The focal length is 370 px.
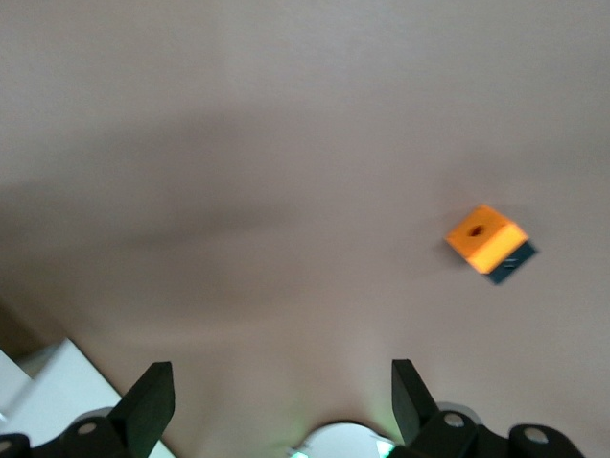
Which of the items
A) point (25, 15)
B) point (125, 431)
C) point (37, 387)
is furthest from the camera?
point (37, 387)

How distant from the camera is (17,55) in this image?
42.0cm

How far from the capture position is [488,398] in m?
0.689

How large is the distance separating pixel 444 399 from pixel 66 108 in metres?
0.754

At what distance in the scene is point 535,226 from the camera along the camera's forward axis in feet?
1.819

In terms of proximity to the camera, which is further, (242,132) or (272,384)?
(272,384)

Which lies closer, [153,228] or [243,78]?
[243,78]

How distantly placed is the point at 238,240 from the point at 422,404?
1.430 ft

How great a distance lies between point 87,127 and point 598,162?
0.690m

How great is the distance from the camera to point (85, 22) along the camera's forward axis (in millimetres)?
412

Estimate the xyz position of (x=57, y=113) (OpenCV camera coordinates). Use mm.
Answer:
(-300, -139, 446)

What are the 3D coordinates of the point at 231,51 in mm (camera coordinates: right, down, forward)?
(-86, -208, 434)

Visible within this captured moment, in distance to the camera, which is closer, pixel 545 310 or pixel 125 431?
pixel 125 431

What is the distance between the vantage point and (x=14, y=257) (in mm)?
511

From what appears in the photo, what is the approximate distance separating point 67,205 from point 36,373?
229 mm

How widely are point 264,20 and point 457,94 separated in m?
0.256

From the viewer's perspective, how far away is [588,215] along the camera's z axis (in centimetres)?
55.4

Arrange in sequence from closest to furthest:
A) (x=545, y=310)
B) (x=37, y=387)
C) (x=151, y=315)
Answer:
(x=37, y=387) < (x=151, y=315) < (x=545, y=310)

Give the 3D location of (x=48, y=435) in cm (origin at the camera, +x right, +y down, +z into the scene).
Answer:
(-32.0, 25.7, 46.0)

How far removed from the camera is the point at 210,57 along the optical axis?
43.5 cm

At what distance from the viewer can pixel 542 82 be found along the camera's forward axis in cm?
47.3

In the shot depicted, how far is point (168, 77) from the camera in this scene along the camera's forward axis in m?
0.440

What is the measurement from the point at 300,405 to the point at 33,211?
1.700 ft
